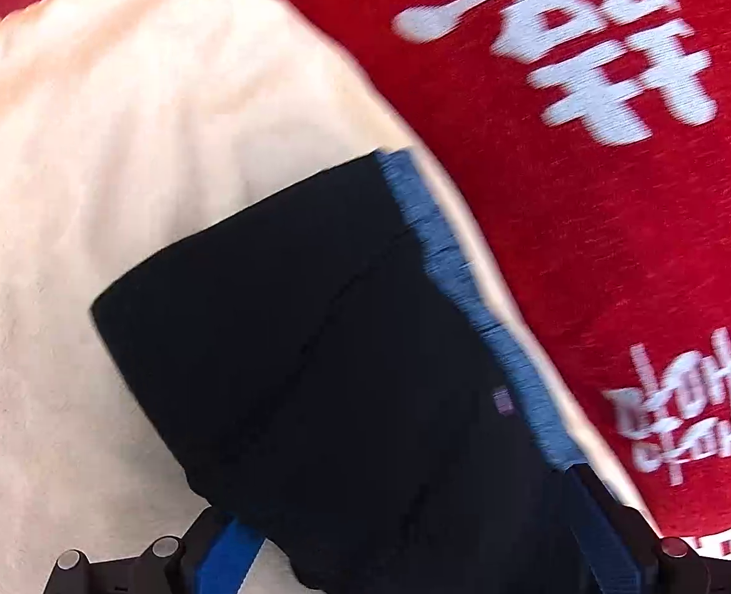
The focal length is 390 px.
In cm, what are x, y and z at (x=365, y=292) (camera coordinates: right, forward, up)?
(0.0, 15.9, 0.2)

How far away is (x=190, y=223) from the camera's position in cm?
15.1

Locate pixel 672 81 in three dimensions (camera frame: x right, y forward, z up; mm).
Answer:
(181, 158, 150)

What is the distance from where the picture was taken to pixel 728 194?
7.02 inches

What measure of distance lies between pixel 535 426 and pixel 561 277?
10.7cm

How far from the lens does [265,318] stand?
0.12 m

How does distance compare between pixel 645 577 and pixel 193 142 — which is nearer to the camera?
pixel 645 577

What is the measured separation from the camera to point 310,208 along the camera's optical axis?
0.490 feet

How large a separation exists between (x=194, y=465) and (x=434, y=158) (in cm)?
22.7

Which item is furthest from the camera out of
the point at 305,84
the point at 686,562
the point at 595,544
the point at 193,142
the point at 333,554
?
the point at 305,84

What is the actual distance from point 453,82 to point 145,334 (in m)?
0.22

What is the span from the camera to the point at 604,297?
238 mm

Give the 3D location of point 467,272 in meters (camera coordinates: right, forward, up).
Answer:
(0.056, 0.212, 0.015)

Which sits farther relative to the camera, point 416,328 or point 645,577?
point 416,328

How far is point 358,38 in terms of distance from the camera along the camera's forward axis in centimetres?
22.2

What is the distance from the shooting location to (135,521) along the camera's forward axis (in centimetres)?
9.4

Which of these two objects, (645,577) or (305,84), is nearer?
(645,577)

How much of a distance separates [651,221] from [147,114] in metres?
0.30

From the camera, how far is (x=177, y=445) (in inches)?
3.83

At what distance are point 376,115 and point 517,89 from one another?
9.2cm

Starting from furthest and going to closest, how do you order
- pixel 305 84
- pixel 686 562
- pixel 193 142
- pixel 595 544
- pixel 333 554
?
pixel 305 84, pixel 193 142, pixel 333 554, pixel 595 544, pixel 686 562

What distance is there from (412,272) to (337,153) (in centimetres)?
9.7

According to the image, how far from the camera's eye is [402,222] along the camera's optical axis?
18.5cm
